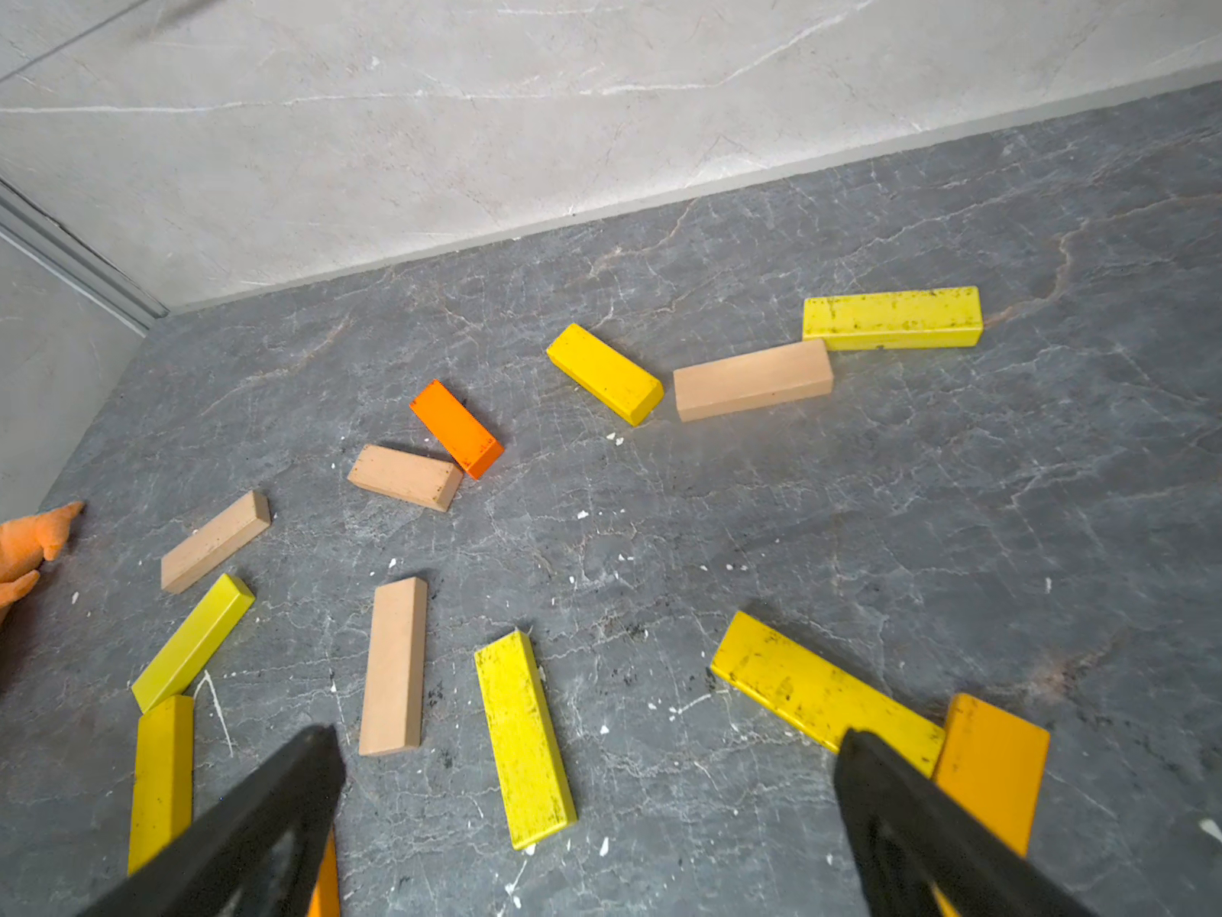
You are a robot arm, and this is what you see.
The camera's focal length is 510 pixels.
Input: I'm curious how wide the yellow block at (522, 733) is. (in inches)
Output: 1.3 inches
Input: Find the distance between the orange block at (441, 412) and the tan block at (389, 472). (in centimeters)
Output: 5.4 centimeters
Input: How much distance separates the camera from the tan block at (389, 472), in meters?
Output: 0.370 meters
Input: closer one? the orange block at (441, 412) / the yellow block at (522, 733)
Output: the yellow block
